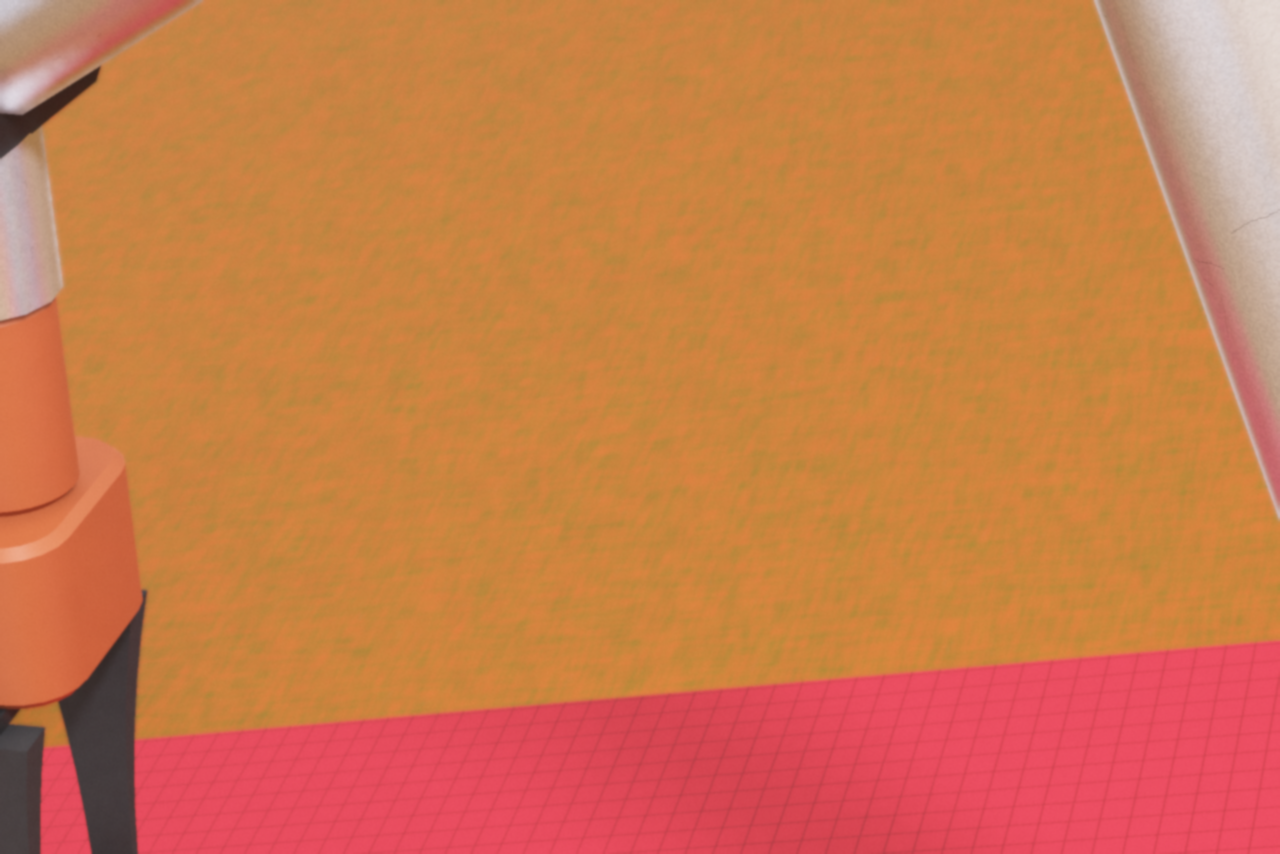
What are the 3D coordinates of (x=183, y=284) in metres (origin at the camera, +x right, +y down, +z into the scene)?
(-0.479, -0.149, 3.734)

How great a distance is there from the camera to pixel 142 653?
3.072m

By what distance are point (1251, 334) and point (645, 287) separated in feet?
8.795

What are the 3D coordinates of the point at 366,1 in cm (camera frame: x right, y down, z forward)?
(-33.2, -51.6, 431.9)

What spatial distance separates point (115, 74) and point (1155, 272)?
1.641m

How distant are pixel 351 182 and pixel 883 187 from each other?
2.193ft

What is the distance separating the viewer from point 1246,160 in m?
0.721

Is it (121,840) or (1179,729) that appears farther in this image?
(1179,729)

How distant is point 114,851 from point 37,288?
22.4 cm

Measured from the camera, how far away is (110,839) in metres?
1.143

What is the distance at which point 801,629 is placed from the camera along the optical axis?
2.809 m

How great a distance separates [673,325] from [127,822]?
2.214 metres

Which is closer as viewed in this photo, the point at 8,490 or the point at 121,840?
the point at 8,490

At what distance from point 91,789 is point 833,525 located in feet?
6.002

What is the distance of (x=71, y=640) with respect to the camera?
103.6 cm

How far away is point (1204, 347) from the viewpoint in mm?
3018

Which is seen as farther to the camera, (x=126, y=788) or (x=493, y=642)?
(x=493, y=642)

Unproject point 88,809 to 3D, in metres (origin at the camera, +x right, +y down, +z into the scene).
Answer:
(-0.177, 0.122, 1.140)

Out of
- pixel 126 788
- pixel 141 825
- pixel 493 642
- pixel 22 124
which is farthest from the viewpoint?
pixel 493 642

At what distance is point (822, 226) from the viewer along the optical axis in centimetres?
342.7

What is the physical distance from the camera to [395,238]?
12.087 feet

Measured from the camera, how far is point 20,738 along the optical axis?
1036 millimetres

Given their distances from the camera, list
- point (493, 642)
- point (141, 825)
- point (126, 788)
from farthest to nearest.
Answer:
1. point (493, 642)
2. point (141, 825)
3. point (126, 788)
